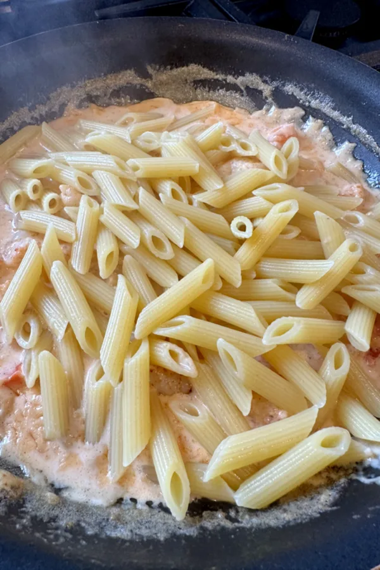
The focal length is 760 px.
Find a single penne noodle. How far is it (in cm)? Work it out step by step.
Position in the image: (168, 461)
Edge pixels: (152, 391), (181, 519)
Size in pixels = √((181 − 152)² + (519 − 391)²) = 131 px
Physical size ≈ 4.9 cm
Depth = focal length × physical size ÷ size in pixels = 760 × 4.9 ÷ 131 = 28.4 cm
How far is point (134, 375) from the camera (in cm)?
29.6
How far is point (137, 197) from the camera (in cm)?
35.1
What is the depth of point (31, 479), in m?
0.290
